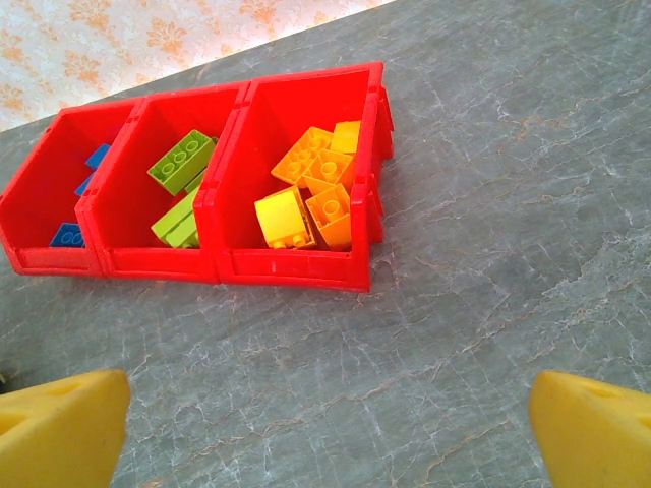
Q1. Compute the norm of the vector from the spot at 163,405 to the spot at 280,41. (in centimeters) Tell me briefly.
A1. From the spot at 163,405 to the spot at 280,41 it is 46.0cm.

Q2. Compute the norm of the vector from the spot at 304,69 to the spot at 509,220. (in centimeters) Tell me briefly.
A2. From the spot at 304,69 to the spot at 509,220 it is 31.0cm.

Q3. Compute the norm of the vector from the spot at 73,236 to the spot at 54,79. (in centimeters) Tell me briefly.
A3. From the spot at 73,236 to the spot at 54,79 it is 34.5cm.

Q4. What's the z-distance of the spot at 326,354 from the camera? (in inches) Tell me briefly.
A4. The distance from the camera to the spot at 326,354 is 11.4in.

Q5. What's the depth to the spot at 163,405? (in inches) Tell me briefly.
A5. Along the camera's viewing axis, the spot at 163,405 is 12.1in out.

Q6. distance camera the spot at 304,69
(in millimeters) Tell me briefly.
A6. From where the picture was taken, the spot at 304,69 is about 480mm away.

